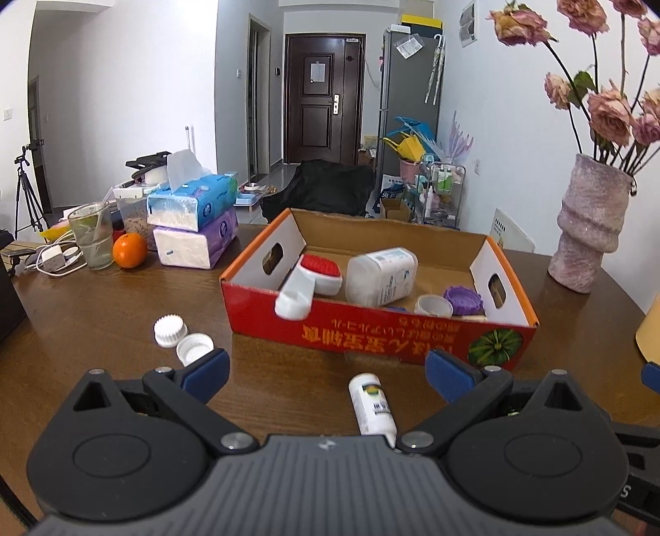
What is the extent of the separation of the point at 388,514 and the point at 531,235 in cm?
129.4

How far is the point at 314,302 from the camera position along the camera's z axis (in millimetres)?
287

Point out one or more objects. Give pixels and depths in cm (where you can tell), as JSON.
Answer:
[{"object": "purple lid", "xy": [463, 300], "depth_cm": 38.5}, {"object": "white jar", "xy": [382, 276], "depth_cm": 35.8}, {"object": "red-and-white brush", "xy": [314, 276]}, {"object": "red cardboard box", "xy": [371, 334], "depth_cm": 29.7}, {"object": "small white bottle", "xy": [371, 408], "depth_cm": 23.3}, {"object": "glass", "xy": [92, 235]}]

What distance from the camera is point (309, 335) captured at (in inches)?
12.42

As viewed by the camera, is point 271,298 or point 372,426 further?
point 271,298

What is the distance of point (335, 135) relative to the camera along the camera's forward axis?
434.0 centimetres

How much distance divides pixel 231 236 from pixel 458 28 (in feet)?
8.174

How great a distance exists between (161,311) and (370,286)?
0.273 metres

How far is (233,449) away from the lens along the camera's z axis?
0.056 metres

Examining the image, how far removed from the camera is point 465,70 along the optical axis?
5.637 ft

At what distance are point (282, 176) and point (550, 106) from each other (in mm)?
3444

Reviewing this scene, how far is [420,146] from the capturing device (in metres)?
2.345

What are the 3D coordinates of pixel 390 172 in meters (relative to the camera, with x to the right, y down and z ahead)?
(0.609, -1.013, 2.896)

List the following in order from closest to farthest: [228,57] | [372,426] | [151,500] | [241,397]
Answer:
[151,500] < [372,426] < [241,397] < [228,57]

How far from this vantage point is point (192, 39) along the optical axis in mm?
1923

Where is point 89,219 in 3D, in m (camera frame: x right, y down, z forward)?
(-0.408, -0.095, 0.403)

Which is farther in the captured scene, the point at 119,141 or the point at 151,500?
the point at 119,141

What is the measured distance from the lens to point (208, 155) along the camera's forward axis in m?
2.505
